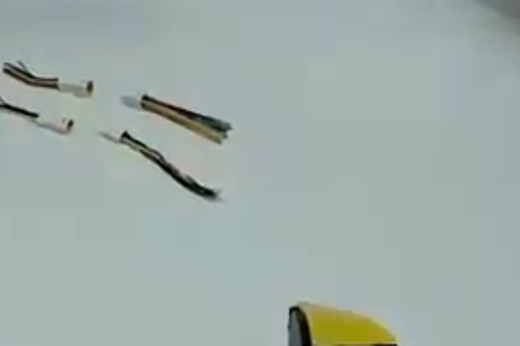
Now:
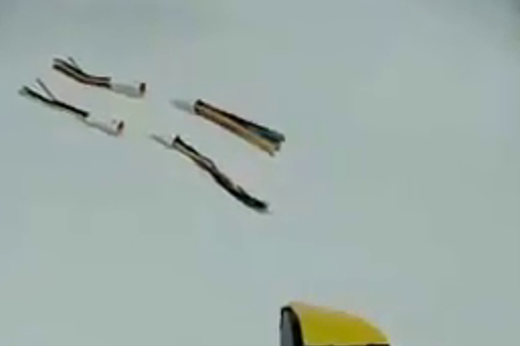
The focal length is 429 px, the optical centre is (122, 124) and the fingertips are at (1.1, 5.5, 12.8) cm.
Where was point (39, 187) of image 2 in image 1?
out of view
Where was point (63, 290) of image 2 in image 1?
[26, 290]
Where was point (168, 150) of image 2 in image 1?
[117, 146]
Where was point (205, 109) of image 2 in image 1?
[152, 104]
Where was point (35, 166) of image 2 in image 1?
out of view
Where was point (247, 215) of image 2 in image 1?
[199, 205]
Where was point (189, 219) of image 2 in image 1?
[141, 213]
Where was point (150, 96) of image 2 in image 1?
[98, 94]
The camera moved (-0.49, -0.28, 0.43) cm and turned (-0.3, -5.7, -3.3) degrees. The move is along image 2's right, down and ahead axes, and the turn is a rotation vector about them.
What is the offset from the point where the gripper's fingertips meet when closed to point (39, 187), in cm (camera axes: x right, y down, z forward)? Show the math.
Match in image 1: out of view, so can't triangulate
Depth ≈ 26.9 cm
Right of the camera = (x - centre x) · depth / focal length = (39 - 122) · 26.9 / 429 = -5.2 cm
Down from the camera = (y - centre y) · depth / focal length = (187 - 124) · 26.9 / 429 = 4.0 cm
From the fingertips = (right, down, depth) - fingertips = (-5.2, 4.0, 26.9) - (1.1, 5.5, 12.8) = (-6.3, -1.5, 14.1) cm
Between the fingers? no
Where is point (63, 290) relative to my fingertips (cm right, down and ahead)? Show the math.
Match in image 1: (26, 290)
Lens distortion: too large to triangulate
Depth ≈ 21.2 cm
Right of the camera ≈ -3.1 cm
Down from the camera ≈ 8.7 cm
From the fingertips = (right, down, depth) - fingertips = (-3.1, 8.7, 21.2) - (1.1, 5.5, 12.8) = (-4.2, 3.2, 8.4) cm
Between the fingers? no
